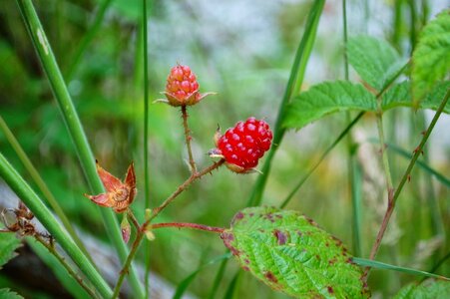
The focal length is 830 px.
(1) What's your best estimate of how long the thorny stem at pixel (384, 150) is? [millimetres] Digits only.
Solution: 31
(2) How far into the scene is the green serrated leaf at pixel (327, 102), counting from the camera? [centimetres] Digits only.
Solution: 26.1
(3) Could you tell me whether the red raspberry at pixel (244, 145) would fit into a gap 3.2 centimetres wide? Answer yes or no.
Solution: Yes
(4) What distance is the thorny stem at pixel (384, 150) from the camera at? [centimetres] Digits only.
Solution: 23.8
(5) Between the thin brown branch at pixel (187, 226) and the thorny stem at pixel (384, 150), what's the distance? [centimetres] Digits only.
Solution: 6.6
